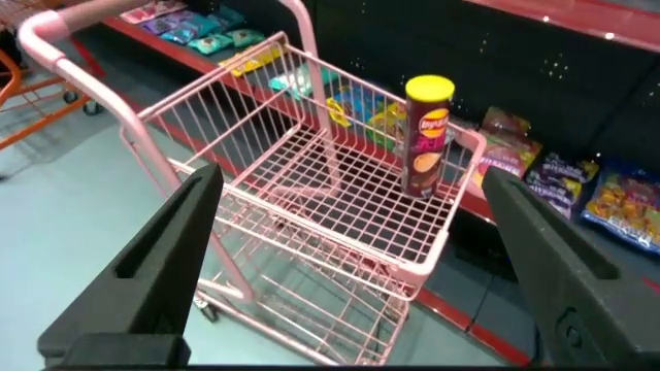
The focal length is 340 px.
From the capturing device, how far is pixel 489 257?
1091 millimetres

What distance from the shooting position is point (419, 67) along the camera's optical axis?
3.201 ft

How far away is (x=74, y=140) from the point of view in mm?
1646

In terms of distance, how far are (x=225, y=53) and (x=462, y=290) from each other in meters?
1.09

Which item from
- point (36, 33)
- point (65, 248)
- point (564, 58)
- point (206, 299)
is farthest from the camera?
point (65, 248)

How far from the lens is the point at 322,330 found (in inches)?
40.05

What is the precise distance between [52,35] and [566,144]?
106.2cm

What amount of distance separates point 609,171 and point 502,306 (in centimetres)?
47.5

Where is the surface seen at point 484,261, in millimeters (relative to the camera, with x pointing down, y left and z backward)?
(222, -493, -1087)

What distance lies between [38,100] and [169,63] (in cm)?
72.4

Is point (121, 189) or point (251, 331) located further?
point (121, 189)

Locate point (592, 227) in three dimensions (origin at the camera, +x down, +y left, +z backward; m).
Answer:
(0.072, -0.546, -0.703)

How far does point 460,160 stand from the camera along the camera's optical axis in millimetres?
837

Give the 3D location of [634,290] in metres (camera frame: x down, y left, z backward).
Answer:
(0.021, -0.065, -0.073)

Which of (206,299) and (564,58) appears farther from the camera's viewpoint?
(206,299)

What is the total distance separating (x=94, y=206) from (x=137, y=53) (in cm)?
111.0

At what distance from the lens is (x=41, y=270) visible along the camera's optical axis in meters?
1.22

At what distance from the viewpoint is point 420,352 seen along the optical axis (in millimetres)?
1016

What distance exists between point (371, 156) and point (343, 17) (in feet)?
1.56

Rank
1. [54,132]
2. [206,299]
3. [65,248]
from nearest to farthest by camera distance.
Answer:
[206,299] < [65,248] < [54,132]

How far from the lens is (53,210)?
4.558 feet

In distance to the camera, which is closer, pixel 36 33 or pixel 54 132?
pixel 36 33

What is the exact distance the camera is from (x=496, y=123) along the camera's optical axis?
922 millimetres
